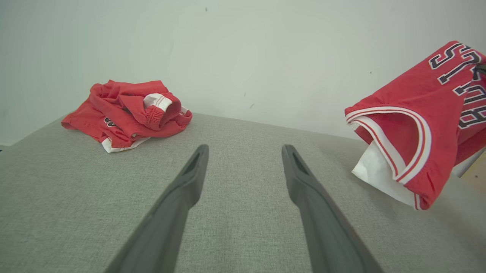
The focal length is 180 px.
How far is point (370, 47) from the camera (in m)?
0.559
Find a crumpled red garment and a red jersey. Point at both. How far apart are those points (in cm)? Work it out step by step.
Crumpled red garment: at (127, 114), depth ≈ 28.0 cm
Red jersey: at (402, 91), depth ≈ 28.7 cm
Offset in the image plane ≈ 43.8 cm
Depth offset = 28.7 − 28.0 = 0.7 cm
Total distance = √(offset in the image plane² + depth offset²) = √(43.8² + 0.7²) = 43.8 cm
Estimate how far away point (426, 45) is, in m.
0.572
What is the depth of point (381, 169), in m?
0.299
